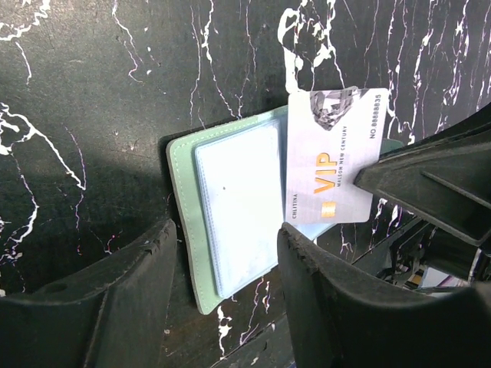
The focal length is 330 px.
How wide is the white VIP credit card at pixel <334, 157>, so I know how far to open the claw? Round it. Use a full sentence. To fit around the white VIP credit card at pixel <334, 157>, the fingers should spread 5 centimetres.
